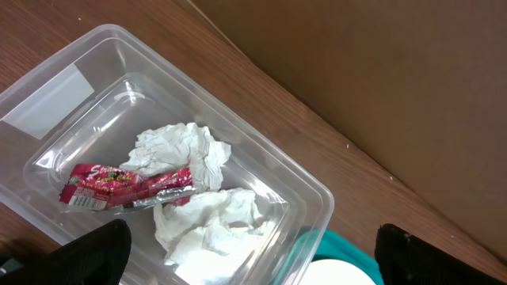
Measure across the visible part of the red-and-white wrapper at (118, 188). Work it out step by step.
Actual size ≈ 13.4 cm
Endpoints: (65, 186), (194, 191)
Apparent size = √((194 − 65)² + (191 − 186)²) = 129 px
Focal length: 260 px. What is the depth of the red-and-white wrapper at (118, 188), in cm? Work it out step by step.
Depth = focal length × actual size / apparent size = 260 × 13.4 / 129 = 27.0 cm
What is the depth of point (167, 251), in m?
0.30
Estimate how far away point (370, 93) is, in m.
0.34
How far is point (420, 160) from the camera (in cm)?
37.7
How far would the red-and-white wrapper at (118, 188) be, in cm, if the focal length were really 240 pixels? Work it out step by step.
Depth = focal length × actual size / apparent size = 240 × 13.4 / 129 = 24.9 cm
